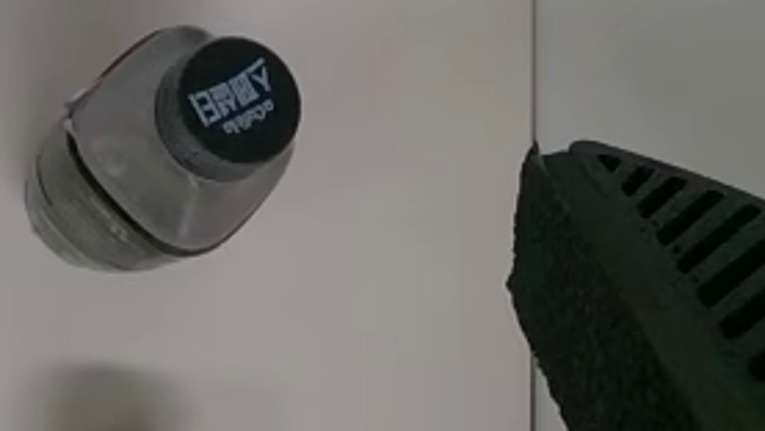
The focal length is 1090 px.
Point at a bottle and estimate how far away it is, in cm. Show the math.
Position in the image: (161, 158)
Endpoints: (97, 84), (239, 227)
Size in the image = sqrt((239 - 97)**2 + (227 - 84)**2) = 202 px
Actual size ~ 6.4 cm
Depth = focal length * actual size / size in the image = 1090 * 6.4 / 202 = 34.5 cm
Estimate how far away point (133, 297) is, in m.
0.455
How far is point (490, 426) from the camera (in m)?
0.498
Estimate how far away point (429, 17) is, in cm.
54.0
